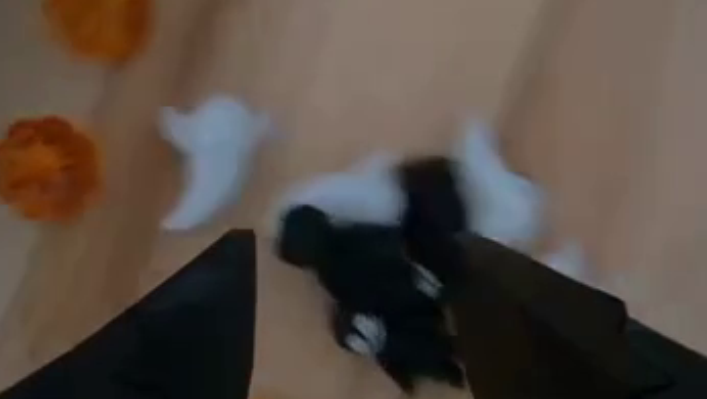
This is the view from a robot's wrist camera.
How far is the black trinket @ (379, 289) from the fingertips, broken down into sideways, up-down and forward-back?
right 0.6 centimetres, then down 2.4 centimetres, then forward 3.3 centimetres
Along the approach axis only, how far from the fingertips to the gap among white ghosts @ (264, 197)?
4.7 centimetres
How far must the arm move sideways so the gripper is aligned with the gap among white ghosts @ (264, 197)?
left 2.0 centimetres
